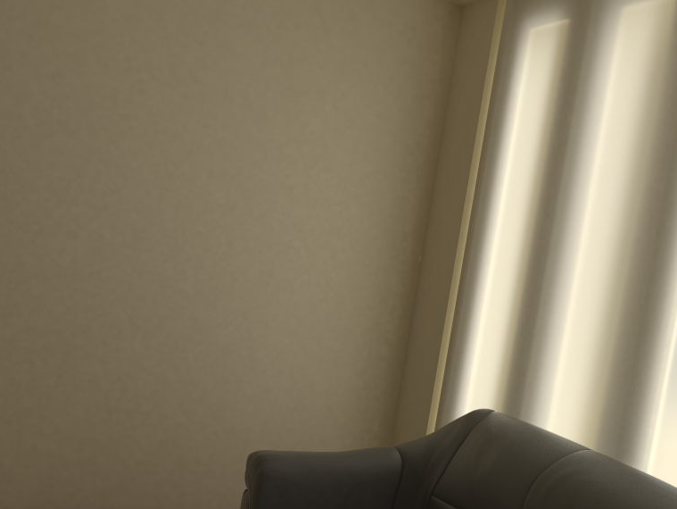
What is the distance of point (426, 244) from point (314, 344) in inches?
29.6

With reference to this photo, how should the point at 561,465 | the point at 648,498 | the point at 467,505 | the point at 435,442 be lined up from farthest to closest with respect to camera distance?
the point at 435,442
the point at 467,505
the point at 561,465
the point at 648,498

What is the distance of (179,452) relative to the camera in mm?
3677

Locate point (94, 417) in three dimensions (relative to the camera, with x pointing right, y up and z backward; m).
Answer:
(-1.07, -0.72, -3.53)

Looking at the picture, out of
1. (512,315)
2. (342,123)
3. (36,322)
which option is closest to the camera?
(512,315)

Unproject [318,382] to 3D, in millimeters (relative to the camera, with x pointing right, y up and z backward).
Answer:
(-96, -629, -3884)

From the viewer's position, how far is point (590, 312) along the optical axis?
2713 millimetres

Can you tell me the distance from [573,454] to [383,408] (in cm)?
179

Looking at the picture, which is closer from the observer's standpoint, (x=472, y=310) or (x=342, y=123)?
(x=472, y=310)

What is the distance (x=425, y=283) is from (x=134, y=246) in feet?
4.59

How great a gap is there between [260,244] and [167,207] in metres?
0.46

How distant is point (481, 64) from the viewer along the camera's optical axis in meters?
3.69

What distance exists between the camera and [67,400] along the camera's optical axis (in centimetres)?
348

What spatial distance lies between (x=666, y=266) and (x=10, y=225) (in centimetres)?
254

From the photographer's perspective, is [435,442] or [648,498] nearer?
[648,498]

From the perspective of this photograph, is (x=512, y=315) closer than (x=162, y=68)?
Yes

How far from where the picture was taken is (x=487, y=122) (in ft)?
11.7

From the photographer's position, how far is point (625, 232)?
260 cm

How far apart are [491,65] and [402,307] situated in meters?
1.25

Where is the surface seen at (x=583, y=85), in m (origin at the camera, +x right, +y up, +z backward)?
(0.91, 0.63, -2.92)

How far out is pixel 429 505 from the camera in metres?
2.71

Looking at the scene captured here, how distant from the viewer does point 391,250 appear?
12.9 ft

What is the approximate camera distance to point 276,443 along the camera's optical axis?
3842mm
